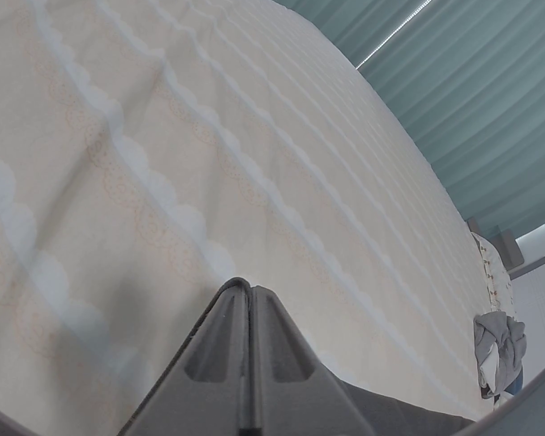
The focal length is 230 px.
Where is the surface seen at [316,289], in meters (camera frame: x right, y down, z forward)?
(0.036, 0.058, 0.189)

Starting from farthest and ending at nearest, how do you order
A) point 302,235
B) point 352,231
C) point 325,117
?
point 325,117 → point 352,231 → point 302,235

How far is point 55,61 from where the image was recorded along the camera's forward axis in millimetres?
99

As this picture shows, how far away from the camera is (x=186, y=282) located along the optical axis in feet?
0.41

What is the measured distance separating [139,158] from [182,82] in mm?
97

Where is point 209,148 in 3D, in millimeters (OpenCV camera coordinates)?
(-49, -53, 170)

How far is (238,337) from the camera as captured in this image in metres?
0.07

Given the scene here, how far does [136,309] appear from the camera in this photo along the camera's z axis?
0.333 feet

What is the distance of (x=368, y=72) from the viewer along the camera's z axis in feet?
3.92

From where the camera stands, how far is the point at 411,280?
1.061ft

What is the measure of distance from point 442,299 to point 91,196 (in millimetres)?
543

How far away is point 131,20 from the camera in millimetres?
162

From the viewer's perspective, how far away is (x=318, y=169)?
0.27 metres

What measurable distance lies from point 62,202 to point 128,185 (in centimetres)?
3.8

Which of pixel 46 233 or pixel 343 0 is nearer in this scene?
pixel 46 233

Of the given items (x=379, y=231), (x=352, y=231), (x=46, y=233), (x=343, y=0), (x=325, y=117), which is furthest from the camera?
(x=343, y=0)

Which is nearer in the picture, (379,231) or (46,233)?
(46,233)

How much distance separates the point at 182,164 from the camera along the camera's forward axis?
149mm

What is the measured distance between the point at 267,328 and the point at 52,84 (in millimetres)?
188

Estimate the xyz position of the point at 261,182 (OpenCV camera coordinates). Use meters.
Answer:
(-0.009, -0.030, 0.194)

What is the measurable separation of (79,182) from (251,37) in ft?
1.25

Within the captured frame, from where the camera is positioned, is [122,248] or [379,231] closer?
[122,248]

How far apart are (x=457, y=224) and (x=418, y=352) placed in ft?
3.00
